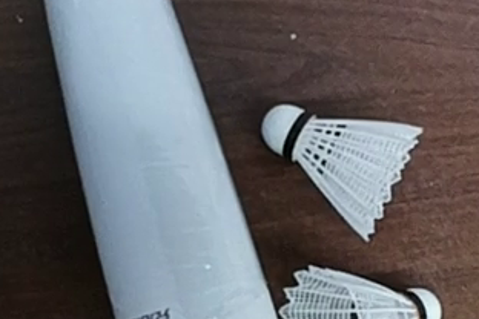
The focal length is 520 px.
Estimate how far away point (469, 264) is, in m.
0.27
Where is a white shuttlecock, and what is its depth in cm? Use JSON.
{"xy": [353, 160], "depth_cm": 24.2}
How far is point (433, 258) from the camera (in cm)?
26.7
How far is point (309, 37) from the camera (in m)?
0.31
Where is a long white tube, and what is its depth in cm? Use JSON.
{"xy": [194, 309], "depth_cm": 18.9}
